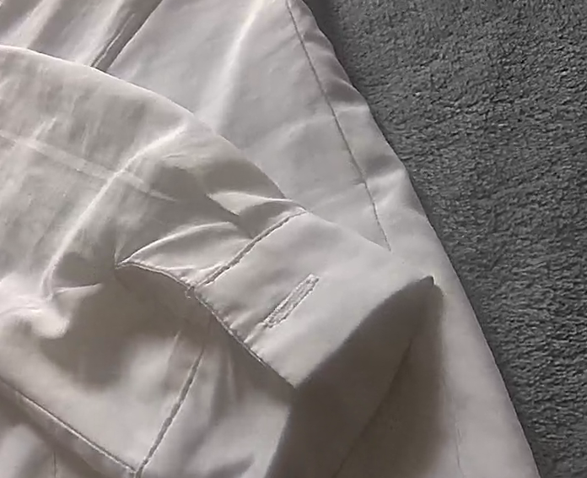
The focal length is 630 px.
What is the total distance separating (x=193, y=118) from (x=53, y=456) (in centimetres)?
13.0

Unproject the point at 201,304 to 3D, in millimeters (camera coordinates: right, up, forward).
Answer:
(-26, -18, 179)

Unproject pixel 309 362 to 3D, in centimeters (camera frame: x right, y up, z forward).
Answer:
(0.3, -2.6, 13.3)

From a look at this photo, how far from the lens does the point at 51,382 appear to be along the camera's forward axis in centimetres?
20.2

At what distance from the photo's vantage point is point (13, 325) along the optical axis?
8.59 inches

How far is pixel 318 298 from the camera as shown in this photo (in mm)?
143

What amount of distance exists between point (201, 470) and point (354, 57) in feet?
0.49

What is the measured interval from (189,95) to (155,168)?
50 millimetres

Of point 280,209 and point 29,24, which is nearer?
point 280,209

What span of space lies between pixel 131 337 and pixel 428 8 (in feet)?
0.51

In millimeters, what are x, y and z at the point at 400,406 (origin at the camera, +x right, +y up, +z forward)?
(24, -37, 138)

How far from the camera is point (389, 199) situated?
181 mm

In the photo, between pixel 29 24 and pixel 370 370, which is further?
pixel 29 24

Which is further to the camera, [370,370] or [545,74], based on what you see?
[545,74]

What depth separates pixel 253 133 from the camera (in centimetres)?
21.7

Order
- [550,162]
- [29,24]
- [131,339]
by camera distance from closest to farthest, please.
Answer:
[550,162] < [131,339] < [29,24]

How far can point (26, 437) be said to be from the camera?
0.20 metres

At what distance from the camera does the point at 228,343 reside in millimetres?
174

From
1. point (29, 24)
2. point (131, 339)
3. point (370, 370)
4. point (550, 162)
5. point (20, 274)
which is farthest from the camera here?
point (29, 24)

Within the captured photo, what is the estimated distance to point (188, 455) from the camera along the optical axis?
16.6 centimetres

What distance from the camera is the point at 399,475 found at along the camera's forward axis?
136 millimetres

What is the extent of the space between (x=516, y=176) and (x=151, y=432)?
12.9 centimetres

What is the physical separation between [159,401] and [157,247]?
0.05 metres
